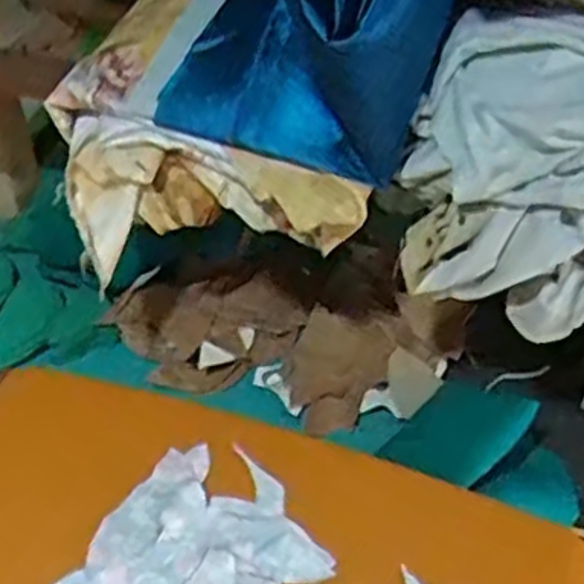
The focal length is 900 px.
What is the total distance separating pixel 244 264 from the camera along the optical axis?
917 mm

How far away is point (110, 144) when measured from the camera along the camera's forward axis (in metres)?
0.662

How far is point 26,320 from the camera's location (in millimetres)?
906

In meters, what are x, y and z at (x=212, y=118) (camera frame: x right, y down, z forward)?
(-0.056, -0.122, 0.630)

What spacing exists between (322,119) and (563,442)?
357mm

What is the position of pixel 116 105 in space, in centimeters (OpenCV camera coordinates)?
(-12.8, -13.6, 64.9)

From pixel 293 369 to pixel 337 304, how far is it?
0.266 ft

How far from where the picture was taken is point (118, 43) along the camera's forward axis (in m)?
0.682

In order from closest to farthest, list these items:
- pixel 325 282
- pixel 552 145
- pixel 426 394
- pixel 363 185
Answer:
pixel 552 145, pixel 363 185, pixel 426 394, pixel 325 282

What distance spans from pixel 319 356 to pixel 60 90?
13.68 inches

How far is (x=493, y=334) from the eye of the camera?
2.624 feet

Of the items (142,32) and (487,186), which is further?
(142,32)

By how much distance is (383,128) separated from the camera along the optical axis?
0.627 m

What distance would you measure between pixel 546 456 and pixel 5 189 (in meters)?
0.619

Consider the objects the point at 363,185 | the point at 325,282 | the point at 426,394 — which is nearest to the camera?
the point at 363,185

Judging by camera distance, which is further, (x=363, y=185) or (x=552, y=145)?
(x=363, y=185)

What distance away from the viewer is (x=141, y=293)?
0.847 meters

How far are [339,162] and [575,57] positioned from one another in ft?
0.538

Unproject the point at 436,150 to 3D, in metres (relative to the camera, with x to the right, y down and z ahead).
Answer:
(0.097, -0.095, 0.611)

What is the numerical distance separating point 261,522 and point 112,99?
319 millimetres

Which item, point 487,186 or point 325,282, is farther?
point 325,282

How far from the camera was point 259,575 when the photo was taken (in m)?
0.594

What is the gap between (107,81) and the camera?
2.146ft
